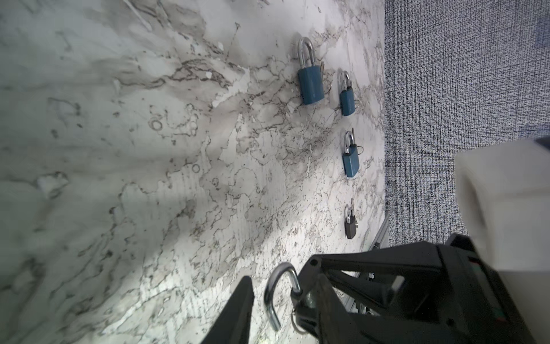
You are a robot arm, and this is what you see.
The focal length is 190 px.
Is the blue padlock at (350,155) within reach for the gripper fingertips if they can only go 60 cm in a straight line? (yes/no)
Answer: yes
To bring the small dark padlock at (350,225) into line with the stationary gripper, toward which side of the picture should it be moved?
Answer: left
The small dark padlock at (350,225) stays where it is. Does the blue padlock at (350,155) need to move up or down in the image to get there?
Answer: down
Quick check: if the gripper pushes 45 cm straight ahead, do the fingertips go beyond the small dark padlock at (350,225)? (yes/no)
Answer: yes
